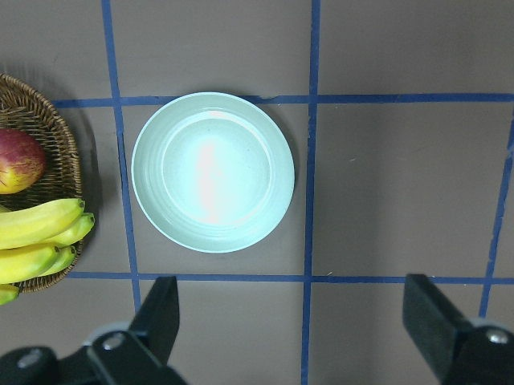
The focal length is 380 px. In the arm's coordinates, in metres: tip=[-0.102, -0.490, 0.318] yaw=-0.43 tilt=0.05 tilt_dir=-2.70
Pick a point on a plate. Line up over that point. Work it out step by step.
Plate: pixel (213, 168)
Spot straight below the gripper: (286, 162)
Gap right in the image ≈ -0.091 m
Gap up in the image ≈ -0.009 m
Image right, in the arm's axes = (cos(yaw), sin(yaw)) = (cos(-0.43), sin(-0.43)) = (0.909, -0.417)
Image up, in the arm's axes = (-sin(yaw), cos(yaw)) = (0.417, 0.909)
Move = gap right × image right + gap up × image up = -0.091 × (0.909, -0.417) + (-0.009) × (0.417, 0.909) = (-0.086, 0.030) m
Target = tip + move = (-0.102, -0.490) + (-0.086, 0.030) = (-0.188, -0.460) m
Distance to move = √((-0.086)² + 0.030²) = 0.091 m
Lined up before moving (within 0.02 m)? 0.091 ≥ 0.02, so no
